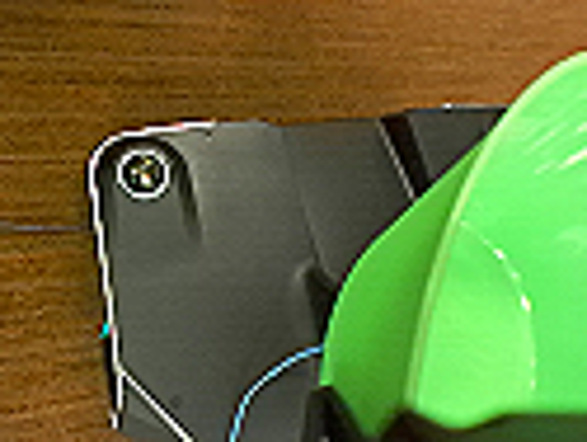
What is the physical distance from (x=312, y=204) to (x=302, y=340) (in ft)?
0.606

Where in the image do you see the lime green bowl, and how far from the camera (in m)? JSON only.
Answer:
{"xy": [532, 270], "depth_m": 0.188}

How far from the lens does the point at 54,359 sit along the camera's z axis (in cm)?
63.2

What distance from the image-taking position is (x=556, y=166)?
168 millimetres

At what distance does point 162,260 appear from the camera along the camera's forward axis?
44.0 centimetres

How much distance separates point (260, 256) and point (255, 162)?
11.7 cm

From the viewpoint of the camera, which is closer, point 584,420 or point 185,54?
point 584,420

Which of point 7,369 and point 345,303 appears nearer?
point 345,303

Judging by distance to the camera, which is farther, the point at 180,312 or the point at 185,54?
the point at 185,54

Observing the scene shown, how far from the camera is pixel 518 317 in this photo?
0.192m

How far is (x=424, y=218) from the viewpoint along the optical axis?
0.133 m

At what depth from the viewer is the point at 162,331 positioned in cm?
41.7

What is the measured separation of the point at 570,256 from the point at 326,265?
0.361 metres

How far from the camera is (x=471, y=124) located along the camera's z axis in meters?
0.651

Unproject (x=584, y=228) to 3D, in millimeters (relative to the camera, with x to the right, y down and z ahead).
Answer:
(115, 3, 176)

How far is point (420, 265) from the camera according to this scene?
0.119 meters

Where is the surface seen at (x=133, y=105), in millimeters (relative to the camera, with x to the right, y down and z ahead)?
(-243, -175, 634)

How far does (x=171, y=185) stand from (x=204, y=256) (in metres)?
0.088
